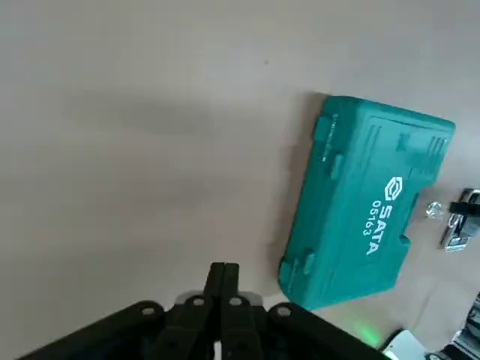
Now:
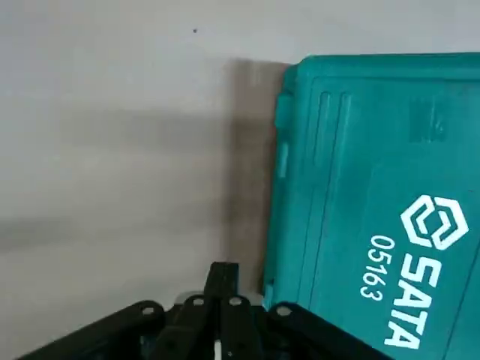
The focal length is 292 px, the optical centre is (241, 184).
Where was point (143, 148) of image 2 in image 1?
[219, 140]
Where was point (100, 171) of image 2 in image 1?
[190, 154]
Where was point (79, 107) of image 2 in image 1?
[185, 110]
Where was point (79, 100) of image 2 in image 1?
[186, 105]
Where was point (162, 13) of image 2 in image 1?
[244, 49]
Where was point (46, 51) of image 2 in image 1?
[173, 72]
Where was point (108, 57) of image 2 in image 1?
[207, 77]
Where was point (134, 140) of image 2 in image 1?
[214, 134]
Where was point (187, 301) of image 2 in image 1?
on the gripper
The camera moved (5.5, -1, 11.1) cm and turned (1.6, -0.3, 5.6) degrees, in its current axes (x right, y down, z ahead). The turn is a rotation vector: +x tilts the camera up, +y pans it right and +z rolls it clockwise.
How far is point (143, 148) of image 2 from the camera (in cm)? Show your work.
Match in image 1: (219, 140)
Lens distortion: small
Corrected for the turn = (219, 140) rotated by (-1.6, 0.3, -5.6) degrees = (217, 151)
Shift in x = 217 - 143 = 74 px
Pixels from centre = 217 - 241 = -24 px
Depth = (focal length × move right - pixels from centre × move ahead) / shift = (292 × 5.5 - (-24) × 11.1) / 74 = (1606 - (-266.4)) / 74 = 1872.4 / 74 = 25.3 cm
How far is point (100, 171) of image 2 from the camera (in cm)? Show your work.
Match in image 1: (190, 154)
Lens distortion: small
Corrected for the turn = (190, 154) rotated by (-1.6, 0.3, -5.6) degrees = (189, 167)
Shift in x = 189 - 100 = 89 px
Pixels from centre = 189 - 241 = -52 px
Depth = (focal length × move right - pixels from centre × move ahead) / shift = (292 × 5.5 - (-52) × 11.1) / 89 = (1606 - (-577.2)) / 89 = 2183.2 / 89 = 24.5 cm
